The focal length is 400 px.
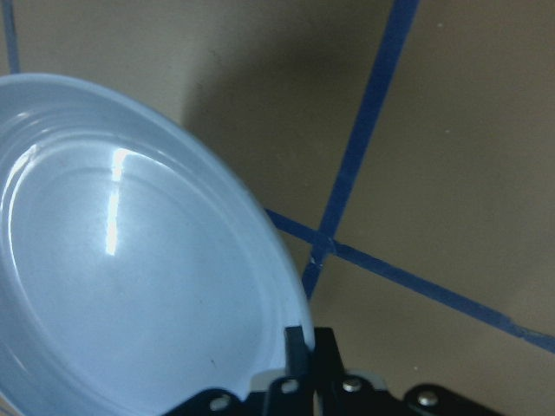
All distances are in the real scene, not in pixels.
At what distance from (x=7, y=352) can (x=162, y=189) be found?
13.2 centimetres

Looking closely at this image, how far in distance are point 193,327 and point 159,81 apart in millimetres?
138

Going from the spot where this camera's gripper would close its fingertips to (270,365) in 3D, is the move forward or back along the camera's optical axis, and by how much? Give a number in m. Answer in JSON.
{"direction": "forward", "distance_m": 0.023}

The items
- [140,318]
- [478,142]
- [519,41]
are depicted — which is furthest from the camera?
[140,318]

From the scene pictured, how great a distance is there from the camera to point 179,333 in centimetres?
19.7

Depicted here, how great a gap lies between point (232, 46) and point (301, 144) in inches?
2.38

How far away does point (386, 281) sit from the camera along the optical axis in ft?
0.737

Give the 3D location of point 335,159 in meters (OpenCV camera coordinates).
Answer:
(0.029, -0.025, 0.207)

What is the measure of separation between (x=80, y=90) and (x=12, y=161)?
6.5 centimetres

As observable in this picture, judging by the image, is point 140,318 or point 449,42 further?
point 140,318

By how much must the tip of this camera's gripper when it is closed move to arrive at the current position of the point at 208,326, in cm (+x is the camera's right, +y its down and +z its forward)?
(-4.5, -0.2, 3.1)

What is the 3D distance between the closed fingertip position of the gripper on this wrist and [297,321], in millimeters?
13

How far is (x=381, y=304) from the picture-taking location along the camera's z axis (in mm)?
232

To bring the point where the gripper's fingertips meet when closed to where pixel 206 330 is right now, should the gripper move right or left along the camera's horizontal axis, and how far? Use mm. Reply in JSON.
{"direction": "left", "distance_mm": 46}

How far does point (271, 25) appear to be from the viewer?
19.2 cm

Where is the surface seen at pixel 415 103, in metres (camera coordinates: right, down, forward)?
(0.061, -0.047, 0.181)

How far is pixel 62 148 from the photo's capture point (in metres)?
0.182

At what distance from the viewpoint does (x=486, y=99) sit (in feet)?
0.559

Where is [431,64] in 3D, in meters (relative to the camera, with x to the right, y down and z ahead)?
(0.065, -0.062, 0.173)

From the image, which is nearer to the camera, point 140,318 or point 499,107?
point 499,107

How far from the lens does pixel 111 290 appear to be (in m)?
0.200

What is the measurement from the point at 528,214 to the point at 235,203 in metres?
0.132

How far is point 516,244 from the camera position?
0.190 m

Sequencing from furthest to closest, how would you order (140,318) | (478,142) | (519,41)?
(140,318), (478,142), (519,41)

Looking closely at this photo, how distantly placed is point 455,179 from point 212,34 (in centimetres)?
14.0

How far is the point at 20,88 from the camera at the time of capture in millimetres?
155
